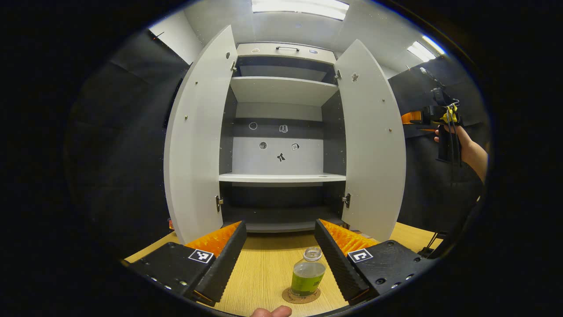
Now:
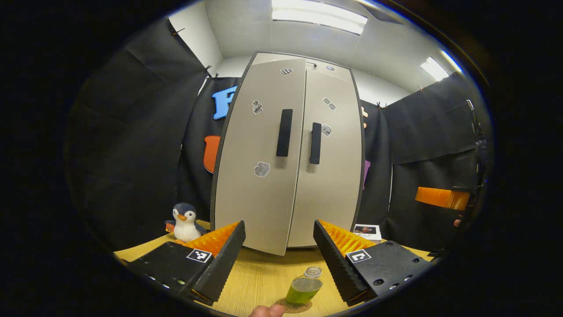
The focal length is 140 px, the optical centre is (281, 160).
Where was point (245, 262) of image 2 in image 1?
[249, 251]
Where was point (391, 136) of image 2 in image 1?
hidden
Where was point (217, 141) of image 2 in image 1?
hidden
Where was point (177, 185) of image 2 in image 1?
hidden
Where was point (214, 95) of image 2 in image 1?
hidden
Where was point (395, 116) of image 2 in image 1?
hidden
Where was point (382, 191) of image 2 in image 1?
hidden
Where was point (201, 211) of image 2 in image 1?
hidden
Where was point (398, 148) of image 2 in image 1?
hidden
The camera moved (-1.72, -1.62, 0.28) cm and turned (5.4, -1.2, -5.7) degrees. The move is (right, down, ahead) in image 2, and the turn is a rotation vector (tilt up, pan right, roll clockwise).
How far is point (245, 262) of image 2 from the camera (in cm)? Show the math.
In image 1: (249, 251)
Lens distortion: too large to triangulate
Depth by eye ≈ 39.1 cm
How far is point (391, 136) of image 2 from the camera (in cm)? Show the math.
In image 1: hidden, so can't triangulate
Depth by eye ≈ 107.3 cm
